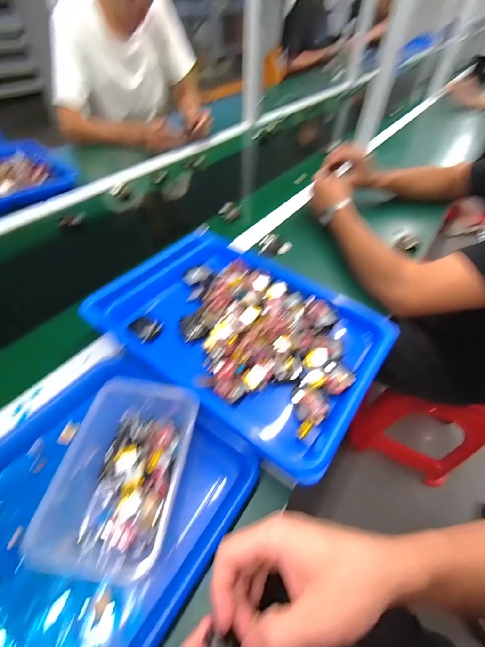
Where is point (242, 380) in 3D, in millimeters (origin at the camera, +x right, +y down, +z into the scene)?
(0, 67, 357)

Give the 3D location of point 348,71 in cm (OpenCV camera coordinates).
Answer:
(52.3, -124.4, 149.2)

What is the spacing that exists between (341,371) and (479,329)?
1.608 ft

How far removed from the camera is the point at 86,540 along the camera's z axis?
289 millimetres

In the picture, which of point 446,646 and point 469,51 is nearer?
point 446,646

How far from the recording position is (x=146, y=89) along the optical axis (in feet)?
3.293

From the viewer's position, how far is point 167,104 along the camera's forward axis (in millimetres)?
1112

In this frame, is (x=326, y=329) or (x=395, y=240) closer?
(x=326, y=329)

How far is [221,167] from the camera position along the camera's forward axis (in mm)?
1655

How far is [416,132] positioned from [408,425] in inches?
51.68

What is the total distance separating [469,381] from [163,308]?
28.64 inches

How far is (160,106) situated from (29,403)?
113.9 cm

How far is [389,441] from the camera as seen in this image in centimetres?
93.5

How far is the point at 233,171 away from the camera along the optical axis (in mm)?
1694

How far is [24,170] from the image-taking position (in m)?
0.716

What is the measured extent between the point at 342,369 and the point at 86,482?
322mm

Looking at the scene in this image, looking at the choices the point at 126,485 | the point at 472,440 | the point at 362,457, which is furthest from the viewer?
the point at 362,457

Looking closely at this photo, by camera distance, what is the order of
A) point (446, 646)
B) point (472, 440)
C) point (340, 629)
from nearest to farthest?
point (340, 629) → point (446, 646) → point (472, 440)

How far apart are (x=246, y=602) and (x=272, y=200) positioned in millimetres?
1090

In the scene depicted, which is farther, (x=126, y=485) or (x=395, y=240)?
(x=395, y=240)

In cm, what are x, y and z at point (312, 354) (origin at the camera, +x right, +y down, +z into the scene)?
(8.8, 3.9, 38.1)

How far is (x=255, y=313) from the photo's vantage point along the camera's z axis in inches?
16.10

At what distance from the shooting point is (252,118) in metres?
1.034
